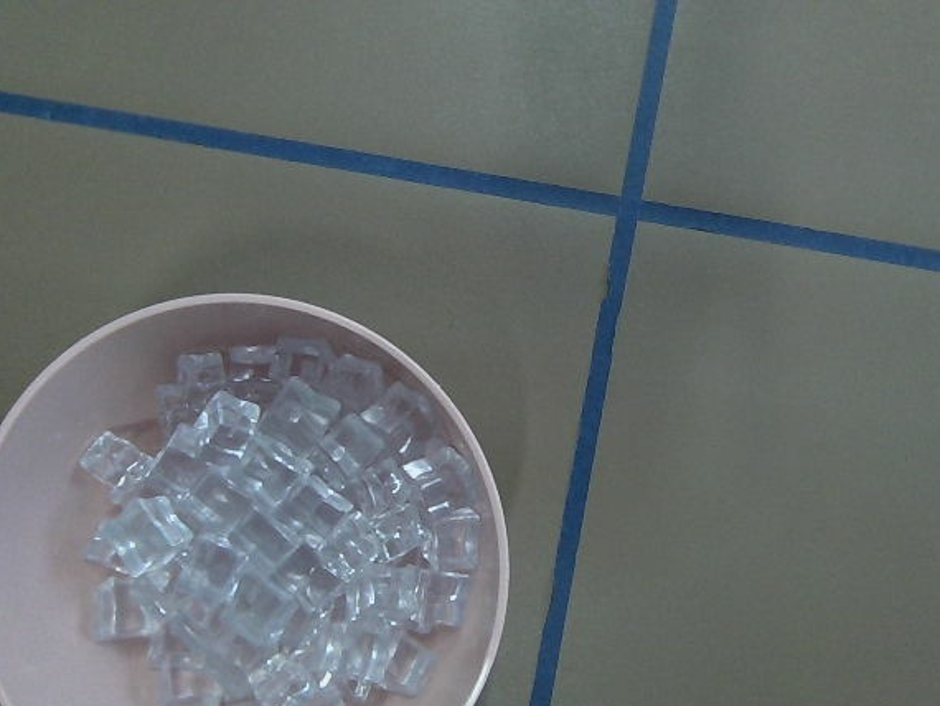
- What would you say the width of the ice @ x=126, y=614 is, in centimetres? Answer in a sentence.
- The true width of the ice @ x=126, y=614 is 2.8 centimetres.
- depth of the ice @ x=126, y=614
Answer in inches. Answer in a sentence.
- The camera is separated from the ice @ x=126, y=614 by 13.0 inches.
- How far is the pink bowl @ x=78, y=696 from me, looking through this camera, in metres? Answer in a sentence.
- The pink bowl @ x=78, y=696 is at a depth of 0.309 metres.
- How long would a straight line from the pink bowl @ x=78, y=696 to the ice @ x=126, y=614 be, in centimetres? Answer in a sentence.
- The distance of the pink bowl @ x=78, y=696 from the ice @ x=126, y=614 is about 3.6 centimetres.
